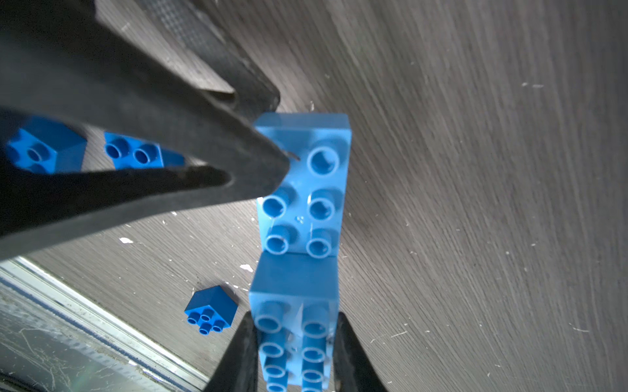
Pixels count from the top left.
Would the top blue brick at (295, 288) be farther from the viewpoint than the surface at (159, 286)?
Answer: No
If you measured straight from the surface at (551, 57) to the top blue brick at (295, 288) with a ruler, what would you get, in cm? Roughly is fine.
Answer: 14 centimetres
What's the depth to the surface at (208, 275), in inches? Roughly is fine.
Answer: 8 inches
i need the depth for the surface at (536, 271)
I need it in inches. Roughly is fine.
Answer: 6 inches
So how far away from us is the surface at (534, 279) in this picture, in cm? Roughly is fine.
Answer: 15 centimetres
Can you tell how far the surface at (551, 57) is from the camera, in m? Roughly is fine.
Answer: 0.09 metres
